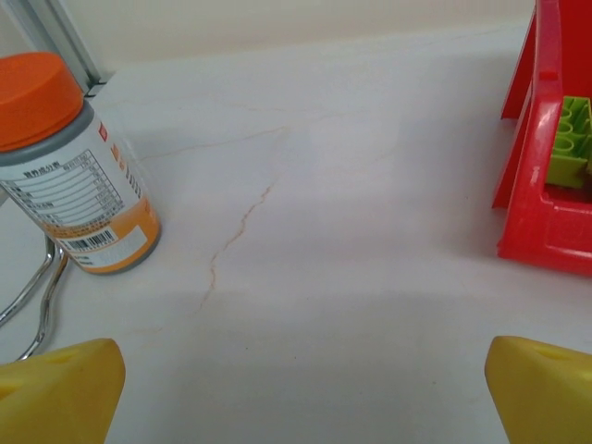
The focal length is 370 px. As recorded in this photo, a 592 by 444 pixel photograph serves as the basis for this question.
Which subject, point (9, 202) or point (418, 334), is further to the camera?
point (9, 202)

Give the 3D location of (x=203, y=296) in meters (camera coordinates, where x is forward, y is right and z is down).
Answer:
(0.193, -0.049, 0.040)

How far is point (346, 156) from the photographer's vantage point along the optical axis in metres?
0.255

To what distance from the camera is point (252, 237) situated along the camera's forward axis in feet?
0.713

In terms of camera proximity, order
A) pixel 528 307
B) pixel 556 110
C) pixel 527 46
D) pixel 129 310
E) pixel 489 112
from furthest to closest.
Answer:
pixel 489 112 > pixel 527 46 > pixel 129 310 > pixel 528 307 > pixel 556 110

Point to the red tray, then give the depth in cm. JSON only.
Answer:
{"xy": [541, 223], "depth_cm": 14.9}

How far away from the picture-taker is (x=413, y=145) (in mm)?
254

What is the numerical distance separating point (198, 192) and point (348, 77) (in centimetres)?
17.9

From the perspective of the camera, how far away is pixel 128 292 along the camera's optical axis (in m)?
0.201

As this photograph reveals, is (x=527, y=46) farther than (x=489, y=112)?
No

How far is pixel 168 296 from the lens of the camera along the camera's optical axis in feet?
0.645

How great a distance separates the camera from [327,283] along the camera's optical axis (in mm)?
189

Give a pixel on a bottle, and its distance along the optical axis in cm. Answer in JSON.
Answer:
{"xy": [75, 177], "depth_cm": 16.8}

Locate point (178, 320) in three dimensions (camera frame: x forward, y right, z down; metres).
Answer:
(0.186, -0.060, 0.051)

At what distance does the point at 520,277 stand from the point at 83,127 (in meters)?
0.219

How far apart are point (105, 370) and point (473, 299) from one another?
0.156 metres

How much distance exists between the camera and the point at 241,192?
0.802 ft

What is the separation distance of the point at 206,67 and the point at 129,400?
0.329 meters

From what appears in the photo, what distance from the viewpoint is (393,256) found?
195mm
